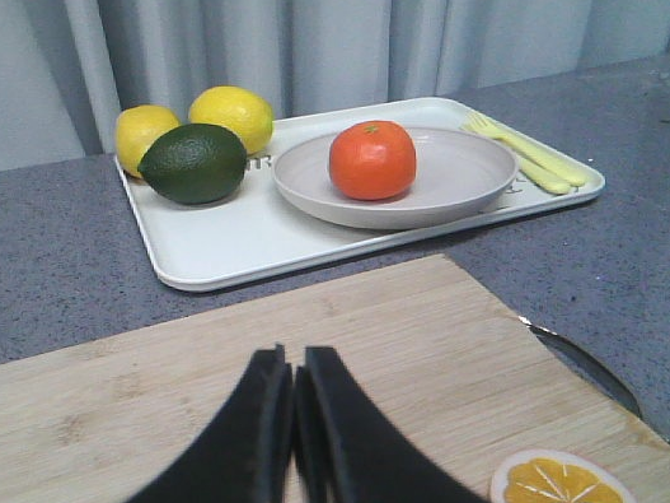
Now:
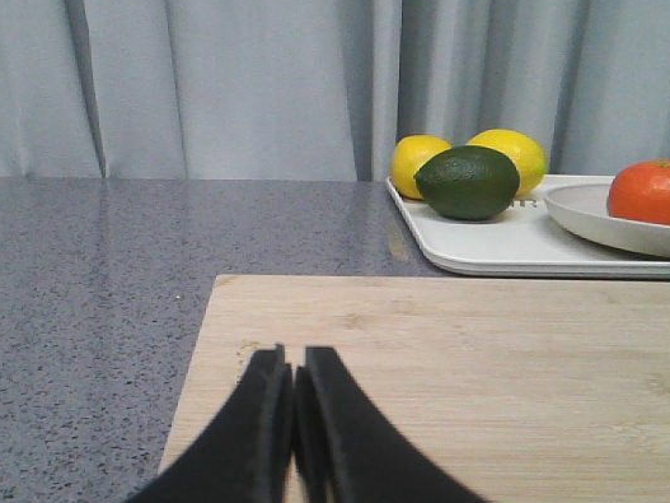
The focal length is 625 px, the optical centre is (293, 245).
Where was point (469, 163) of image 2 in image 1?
[191, 149]
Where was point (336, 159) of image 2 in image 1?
[54, 137]
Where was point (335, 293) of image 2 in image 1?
[50, 384]
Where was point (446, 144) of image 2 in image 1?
[168, 118]
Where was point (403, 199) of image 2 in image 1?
[135, 184]
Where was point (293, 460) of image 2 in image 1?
on the gripper
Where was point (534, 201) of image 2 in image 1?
[269, 158]
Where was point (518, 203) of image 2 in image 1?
[253, 163]
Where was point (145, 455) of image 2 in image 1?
out of view
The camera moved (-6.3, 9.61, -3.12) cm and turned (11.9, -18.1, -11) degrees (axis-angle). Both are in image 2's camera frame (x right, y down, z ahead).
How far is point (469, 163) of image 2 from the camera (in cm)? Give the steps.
Same point in image 1: (191, 149)
Lens distortion: small
With the camera's turn undone = (191, 149) rotated by (-11.9, 18.1, 11) degrees = (397, 281)
Disparity in y = 281 - 163 = 118 px
Pixels from centre = 281 - 245 = 36 px
Depth = (focal length × move down - pixels from centre × move ahead) / disparity = (625 × 9.61 - 36 × (-3.12)) / 118 = (6006.25 - (-112.32)) / 118 = 6118.57 / 118 = 51.9 cm
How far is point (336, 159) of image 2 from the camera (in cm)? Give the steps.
Same point in image 1: (54, 137)
Lens distortion: small
With the camera's turn undone = (54, 137) rotated by (-11.9, 18.1, 11) degrees = (275, 249)
Disparity in y = 249 - 159 = 90 px
Pixels from centre = 249 - 245 = 4 px
Depth = (focal length × move down - pixels from centre × move ahead) / disparity = (625 × 9.61 - 4 × (-3.12)) / 90 = (6006.25 - (-12.48)) / 90 = 6018.73 / 90 = 66.9 cm
